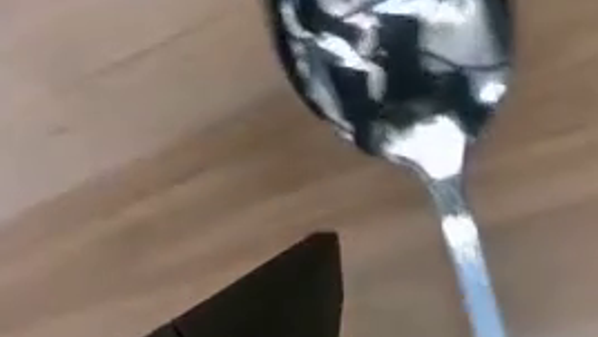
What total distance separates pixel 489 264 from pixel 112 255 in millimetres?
69

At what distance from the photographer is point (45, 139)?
5.22 inches

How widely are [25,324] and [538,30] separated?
10.8 cm

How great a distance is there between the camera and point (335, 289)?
0.101 m

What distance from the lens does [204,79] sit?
0.417ft

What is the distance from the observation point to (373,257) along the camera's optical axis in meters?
0.137

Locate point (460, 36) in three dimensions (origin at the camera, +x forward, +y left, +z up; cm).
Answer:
(11.7, -2.7, 2.2)

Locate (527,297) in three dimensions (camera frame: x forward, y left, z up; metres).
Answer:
(0.137, -0.045, -0.026)

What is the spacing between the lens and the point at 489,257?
0.443ft

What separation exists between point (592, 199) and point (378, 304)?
0.046 meters

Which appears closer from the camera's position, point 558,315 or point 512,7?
point 512,7

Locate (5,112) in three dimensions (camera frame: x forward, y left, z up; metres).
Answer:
(0.131, 0.047, 0.009)

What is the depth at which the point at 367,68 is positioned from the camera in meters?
0.120

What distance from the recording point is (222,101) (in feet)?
0.421

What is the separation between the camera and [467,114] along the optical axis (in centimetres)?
12.1

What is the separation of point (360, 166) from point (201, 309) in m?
0.054

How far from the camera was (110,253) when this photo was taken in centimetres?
14.0

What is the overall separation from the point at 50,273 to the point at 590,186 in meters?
0.100

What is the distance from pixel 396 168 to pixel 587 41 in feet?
0.134
